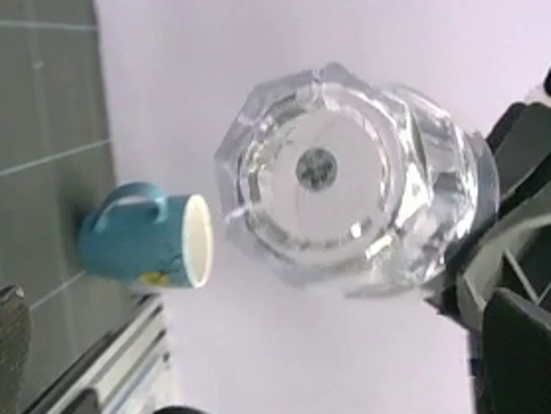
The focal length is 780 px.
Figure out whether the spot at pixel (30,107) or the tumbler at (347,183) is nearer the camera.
the tumbler at (347,183)
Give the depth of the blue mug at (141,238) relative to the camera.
66.4 centimeters
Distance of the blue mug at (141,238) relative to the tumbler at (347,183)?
46.2 centimeters
